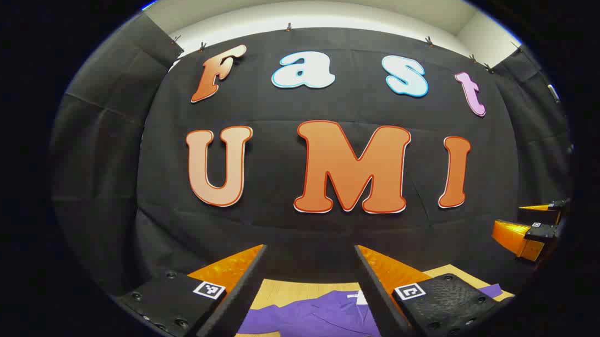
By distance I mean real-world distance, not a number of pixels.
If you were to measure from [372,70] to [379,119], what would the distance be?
10.28 inches

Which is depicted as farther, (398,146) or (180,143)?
(180,143)

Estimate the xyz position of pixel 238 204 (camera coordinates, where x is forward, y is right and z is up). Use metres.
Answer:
(0.614, -0.232, -0.151)

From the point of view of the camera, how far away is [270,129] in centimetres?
60.3

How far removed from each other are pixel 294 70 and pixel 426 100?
21.96 inches

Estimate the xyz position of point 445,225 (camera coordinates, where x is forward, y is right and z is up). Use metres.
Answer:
(0.516, 0.606, -0.268)

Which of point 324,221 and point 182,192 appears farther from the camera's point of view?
point 182,192

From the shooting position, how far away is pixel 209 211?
0.64 meters

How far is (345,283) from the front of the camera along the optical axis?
1.965ft

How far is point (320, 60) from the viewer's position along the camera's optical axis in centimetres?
60.9

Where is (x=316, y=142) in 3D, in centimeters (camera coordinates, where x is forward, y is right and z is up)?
(57.4, 5.5, 9.7)

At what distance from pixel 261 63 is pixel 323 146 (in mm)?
522

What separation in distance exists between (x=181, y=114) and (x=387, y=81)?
93.4 centimetres

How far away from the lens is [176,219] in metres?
0.65

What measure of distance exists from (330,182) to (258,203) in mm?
262

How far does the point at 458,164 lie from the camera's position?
0.49 m

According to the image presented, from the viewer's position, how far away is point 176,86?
2.234 ft

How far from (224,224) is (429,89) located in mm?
1064

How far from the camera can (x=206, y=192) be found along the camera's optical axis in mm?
637

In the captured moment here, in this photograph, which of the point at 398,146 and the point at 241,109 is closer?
the point at 398,146

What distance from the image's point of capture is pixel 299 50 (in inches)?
24.53
